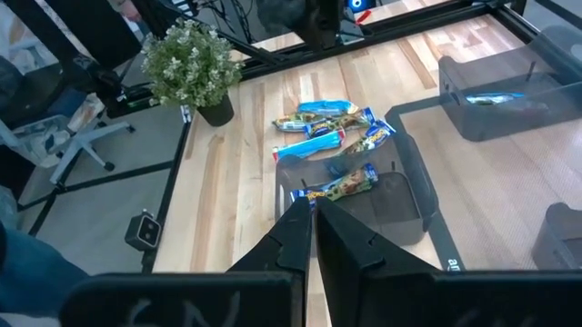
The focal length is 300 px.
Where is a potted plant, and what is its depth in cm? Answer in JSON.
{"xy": [191, 69], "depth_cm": 52.0}
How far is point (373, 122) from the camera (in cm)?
53.4
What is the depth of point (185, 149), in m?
0.65
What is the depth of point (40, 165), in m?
2.32
